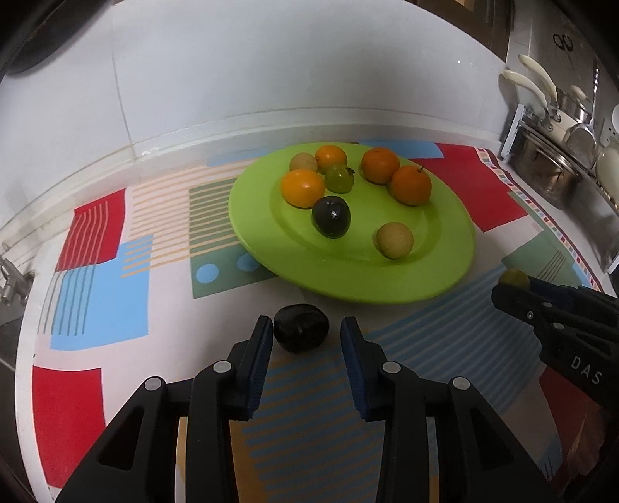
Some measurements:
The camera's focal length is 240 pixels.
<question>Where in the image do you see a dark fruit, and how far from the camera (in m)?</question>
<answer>(330, 216), 0.161 m</answer>
